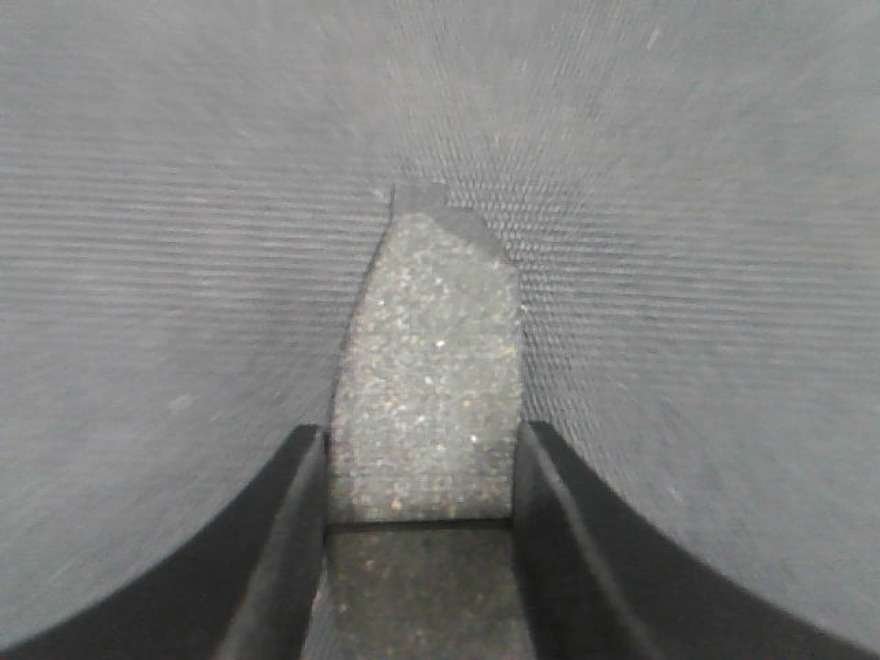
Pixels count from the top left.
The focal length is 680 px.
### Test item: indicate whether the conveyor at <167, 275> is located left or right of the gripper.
The conveyor at <167, 275>? left.

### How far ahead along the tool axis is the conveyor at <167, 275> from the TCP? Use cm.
5.7 cm from the fingertips.

